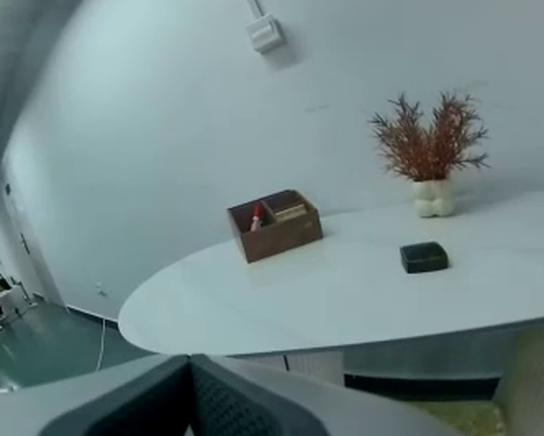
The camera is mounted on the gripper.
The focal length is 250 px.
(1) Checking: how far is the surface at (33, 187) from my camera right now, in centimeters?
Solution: 162.3 cm.
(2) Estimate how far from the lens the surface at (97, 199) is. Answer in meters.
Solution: 1.249 m.
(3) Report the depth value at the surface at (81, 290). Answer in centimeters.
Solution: 175.8 cm.
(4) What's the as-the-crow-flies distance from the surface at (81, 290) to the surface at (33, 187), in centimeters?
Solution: 115.8 cm.
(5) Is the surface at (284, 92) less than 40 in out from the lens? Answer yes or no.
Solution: Yes.
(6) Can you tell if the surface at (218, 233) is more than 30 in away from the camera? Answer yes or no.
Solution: Yes.
